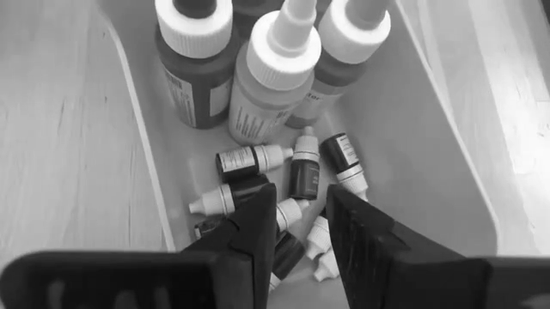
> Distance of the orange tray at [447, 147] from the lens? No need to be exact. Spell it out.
One hundred thirty-six millimetres.
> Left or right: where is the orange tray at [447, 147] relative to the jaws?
Right.
